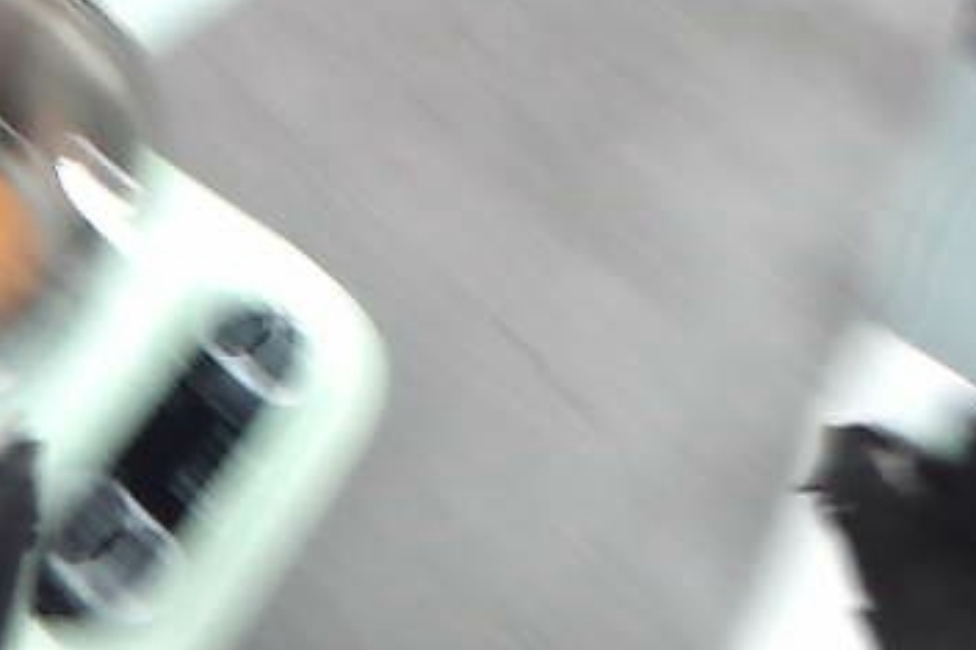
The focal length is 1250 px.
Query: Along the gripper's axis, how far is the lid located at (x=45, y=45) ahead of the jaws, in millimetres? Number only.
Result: 268
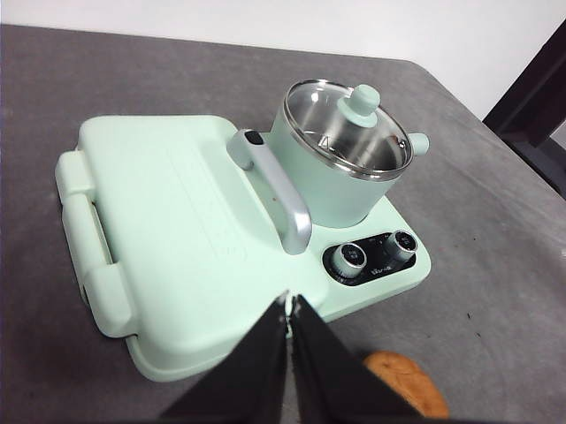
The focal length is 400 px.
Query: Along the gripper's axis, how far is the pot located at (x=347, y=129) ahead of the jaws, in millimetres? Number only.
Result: 337
